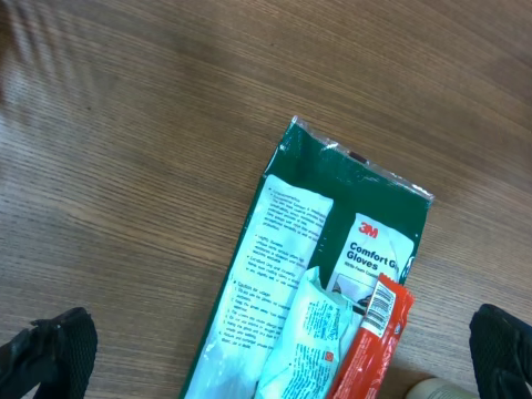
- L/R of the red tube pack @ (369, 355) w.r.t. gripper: Right.
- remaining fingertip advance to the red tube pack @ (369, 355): 84 mm.
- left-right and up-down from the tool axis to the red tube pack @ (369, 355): 52 mm right, 108 mm down.
